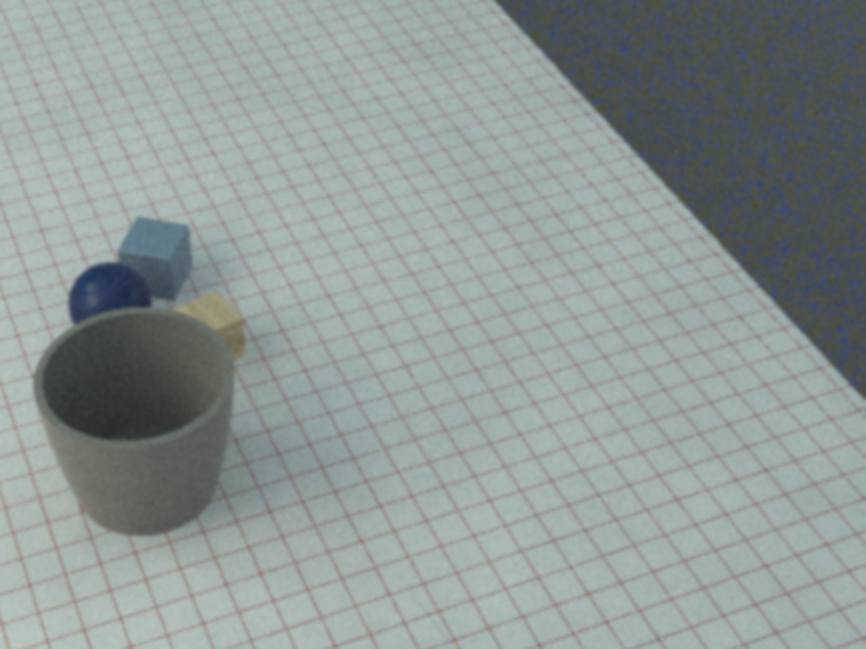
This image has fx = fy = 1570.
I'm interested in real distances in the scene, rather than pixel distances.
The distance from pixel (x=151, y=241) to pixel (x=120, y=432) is 11.2cm.
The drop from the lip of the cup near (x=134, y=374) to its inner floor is 6.2cm.
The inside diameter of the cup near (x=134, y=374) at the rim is 7.7cm.
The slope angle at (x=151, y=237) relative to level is 0 degrees.
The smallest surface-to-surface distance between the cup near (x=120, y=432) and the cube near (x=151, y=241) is 8.2cm.
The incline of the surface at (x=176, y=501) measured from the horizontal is 79 degrees.
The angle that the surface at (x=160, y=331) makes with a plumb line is 4 degrees.
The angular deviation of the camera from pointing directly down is 48 degrees.
